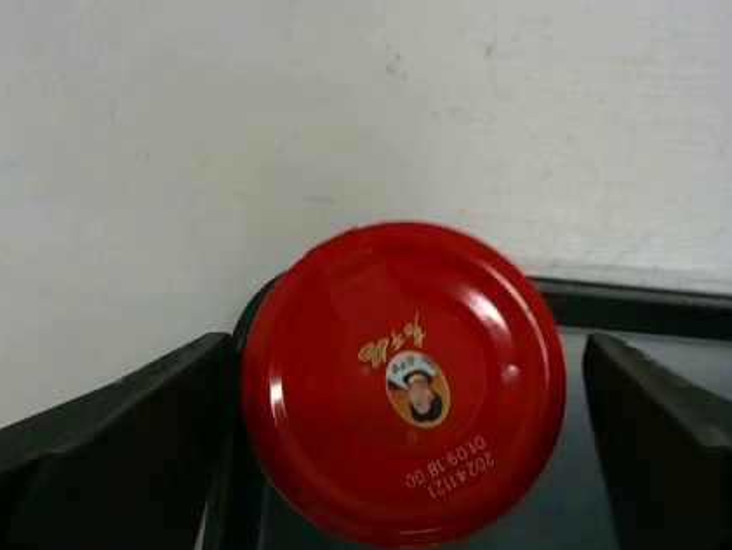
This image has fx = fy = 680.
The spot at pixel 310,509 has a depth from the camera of 14 centimeters.
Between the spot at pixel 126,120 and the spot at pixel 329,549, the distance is 19 centimeters.
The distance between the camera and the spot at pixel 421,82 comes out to 29 centimeters.
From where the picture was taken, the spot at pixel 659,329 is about 26 centimeters away.
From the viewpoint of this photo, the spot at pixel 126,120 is 29 centimeters away.
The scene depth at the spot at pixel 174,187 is 29 centimeters.
